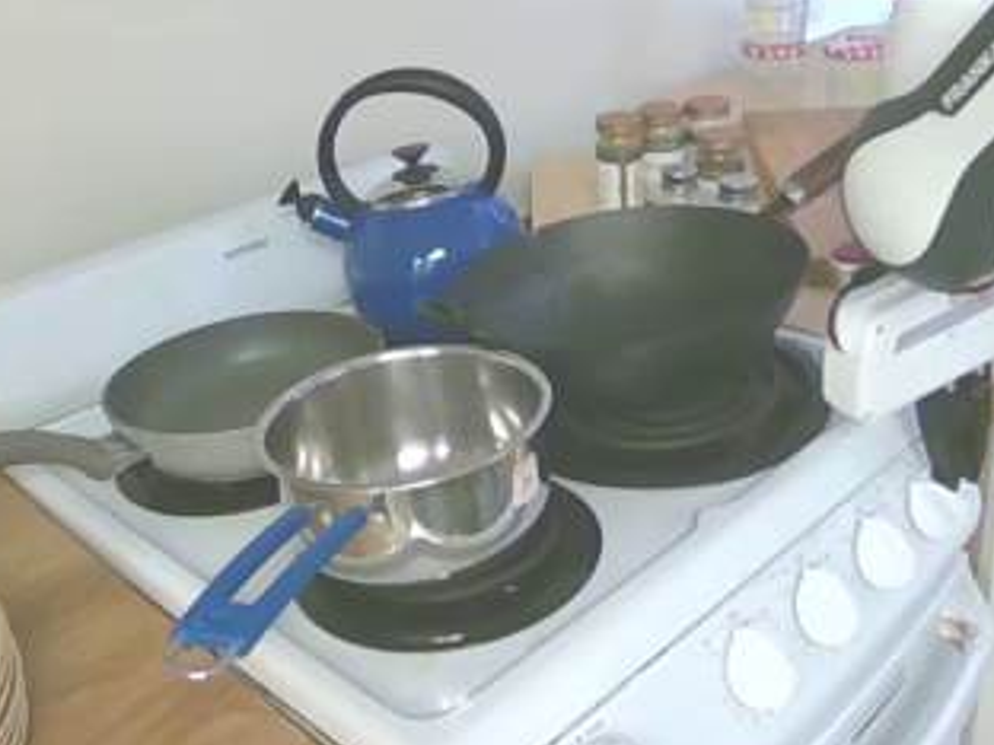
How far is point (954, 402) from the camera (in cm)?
80.1
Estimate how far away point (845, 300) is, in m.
0.73
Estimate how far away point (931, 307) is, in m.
0.75
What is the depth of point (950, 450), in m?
0.82
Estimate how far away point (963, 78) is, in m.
0.56
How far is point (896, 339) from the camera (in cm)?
74.6
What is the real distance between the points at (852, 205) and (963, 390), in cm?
23.4
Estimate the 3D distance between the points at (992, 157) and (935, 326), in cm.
22.8
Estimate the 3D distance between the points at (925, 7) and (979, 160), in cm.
15.2
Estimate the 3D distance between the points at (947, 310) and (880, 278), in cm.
5.7
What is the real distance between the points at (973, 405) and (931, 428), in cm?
3.0
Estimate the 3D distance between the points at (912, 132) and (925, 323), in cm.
20.1
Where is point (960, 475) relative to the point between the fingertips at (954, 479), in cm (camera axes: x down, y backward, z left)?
-0.5, 1.6, 0.1
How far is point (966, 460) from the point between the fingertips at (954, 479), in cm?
2.3
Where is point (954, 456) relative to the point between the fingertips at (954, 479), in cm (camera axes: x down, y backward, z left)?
-1.9, 2.7, 0.9
